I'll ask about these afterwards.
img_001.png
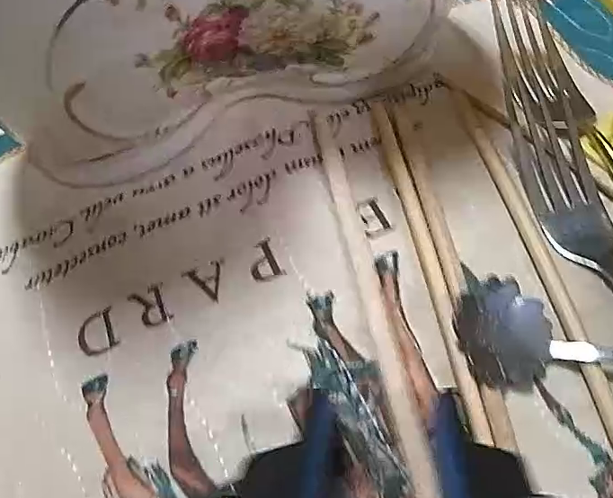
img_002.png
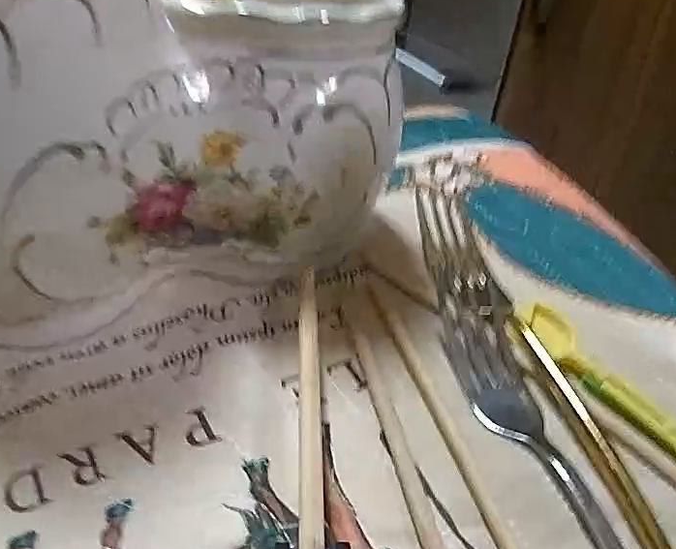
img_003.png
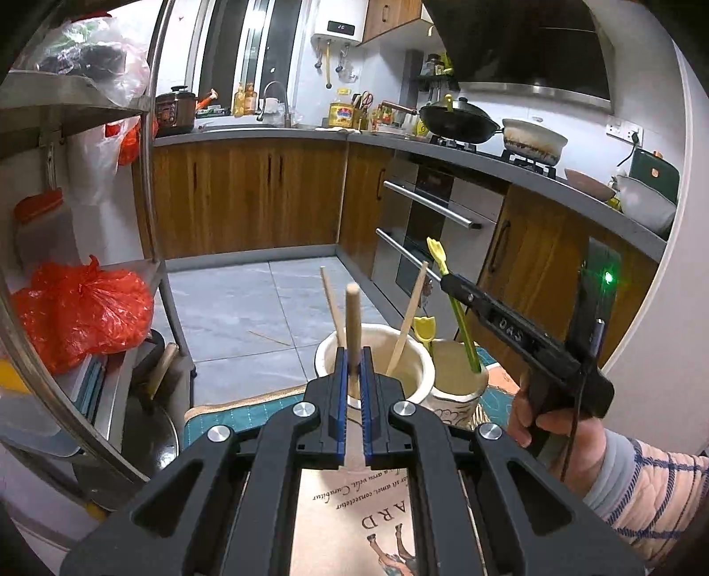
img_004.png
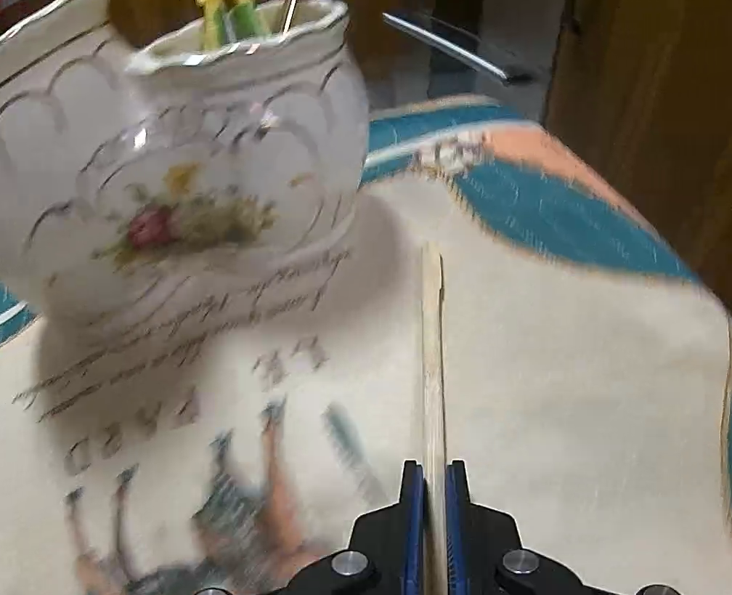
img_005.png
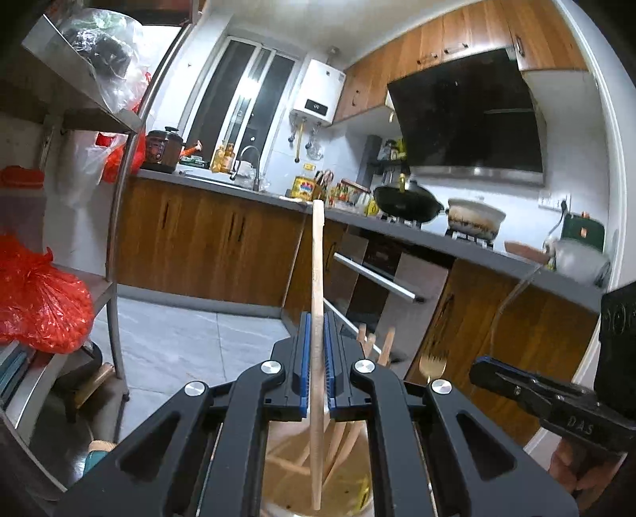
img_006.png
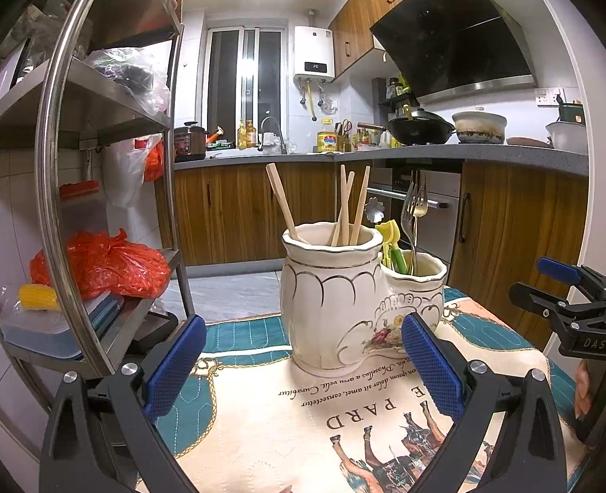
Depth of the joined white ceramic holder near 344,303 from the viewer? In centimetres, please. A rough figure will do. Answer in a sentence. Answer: Measured from the camera, the joined white ceramic holder near 344,303 is 18 centimeters away.
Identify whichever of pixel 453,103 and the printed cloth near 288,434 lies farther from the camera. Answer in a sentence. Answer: Measured from the camera, the farther of pixel 453,103 and the printed cloth near 288,434 is pixel 453,103.
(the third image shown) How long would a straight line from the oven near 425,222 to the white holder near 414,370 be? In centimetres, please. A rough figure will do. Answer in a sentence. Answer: The actual distance between the oven near 425,222 and the white holder near 414,370 is close to 79 centimeters.
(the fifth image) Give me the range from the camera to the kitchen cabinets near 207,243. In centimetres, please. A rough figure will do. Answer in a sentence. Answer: The image puts the kitchen cabinets near 207,243 at a depth of 132 centimeters.
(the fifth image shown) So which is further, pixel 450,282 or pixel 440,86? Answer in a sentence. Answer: Between pixel 450,282 and pixel 440,86, the object deeper in the scene is pixel 440,86.
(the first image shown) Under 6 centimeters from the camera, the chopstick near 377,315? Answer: no
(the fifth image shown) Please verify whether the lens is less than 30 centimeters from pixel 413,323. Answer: no
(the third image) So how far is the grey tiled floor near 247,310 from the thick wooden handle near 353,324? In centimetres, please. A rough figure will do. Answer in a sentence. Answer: A string stretched from the grey tiled floor near 247,310 to the thick wooden handle near 353,324 would measure 120 centimeters.
